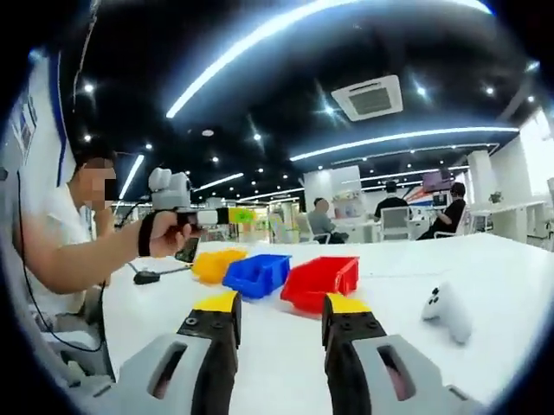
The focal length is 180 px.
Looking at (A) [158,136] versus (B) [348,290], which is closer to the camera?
(B) [348,290]

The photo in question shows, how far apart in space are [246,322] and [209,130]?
134.54 inches

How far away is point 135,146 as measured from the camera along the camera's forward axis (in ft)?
9.341

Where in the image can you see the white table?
(537, 259)

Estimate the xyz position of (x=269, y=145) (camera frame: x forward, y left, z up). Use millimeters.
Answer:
(3777, 239, 1356)

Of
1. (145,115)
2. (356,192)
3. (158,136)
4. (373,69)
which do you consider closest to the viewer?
(373,69)

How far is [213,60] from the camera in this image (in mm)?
1472

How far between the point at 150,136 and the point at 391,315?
4002mm

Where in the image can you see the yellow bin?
(216,264)

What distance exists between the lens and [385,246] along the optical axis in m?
0.820

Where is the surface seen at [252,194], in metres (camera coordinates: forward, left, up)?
(5.359, 0.840, 0.427)

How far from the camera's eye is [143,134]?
8.406ft

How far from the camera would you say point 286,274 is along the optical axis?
490mm

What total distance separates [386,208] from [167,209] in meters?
2.612

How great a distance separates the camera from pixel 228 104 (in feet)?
7.780

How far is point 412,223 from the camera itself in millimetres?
2214

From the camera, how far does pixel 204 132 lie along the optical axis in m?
3.020

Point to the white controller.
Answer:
(448, 310)

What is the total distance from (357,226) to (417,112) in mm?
2466

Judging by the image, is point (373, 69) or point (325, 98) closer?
point (373, 69)
